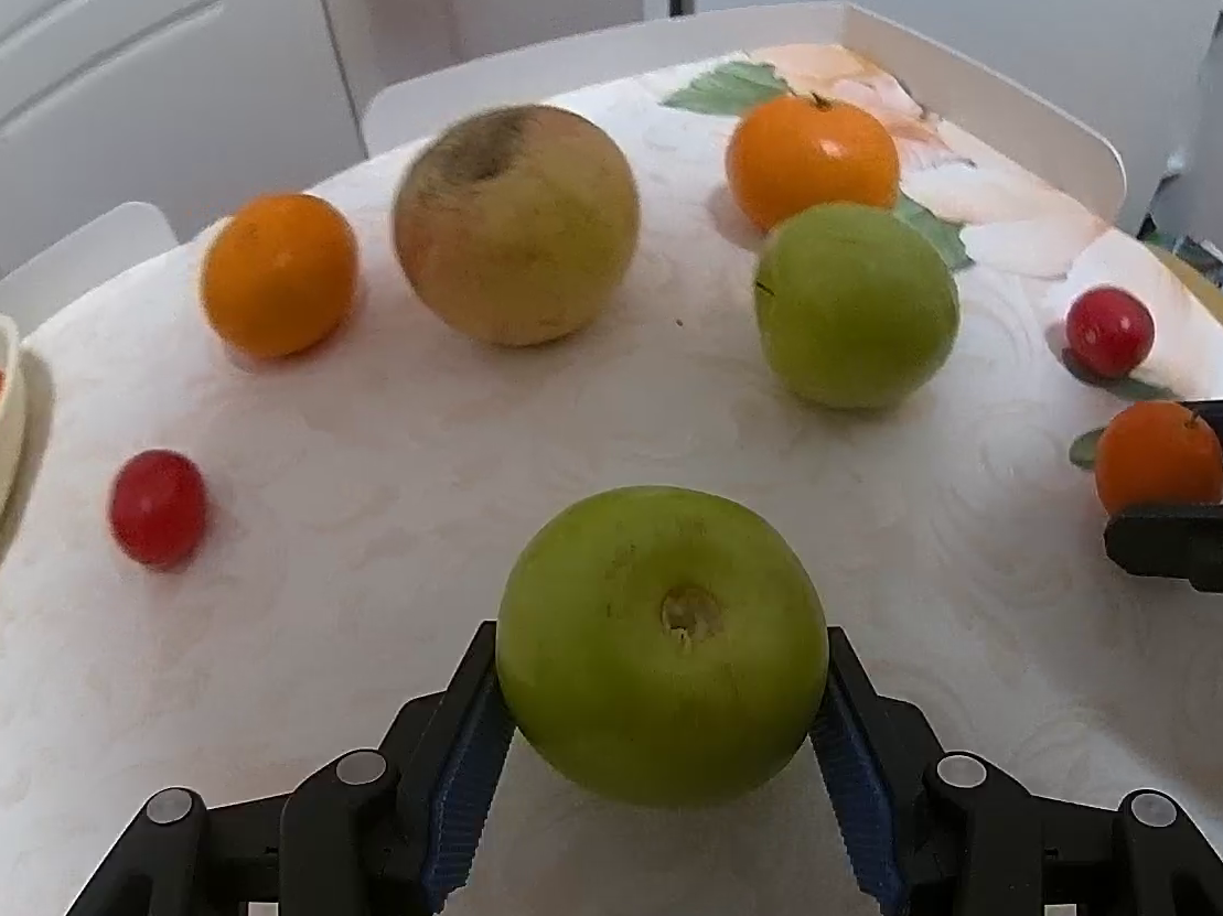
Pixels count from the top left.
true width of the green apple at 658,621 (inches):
1.9
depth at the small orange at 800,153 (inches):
7.6
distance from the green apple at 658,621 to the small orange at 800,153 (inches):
6.5
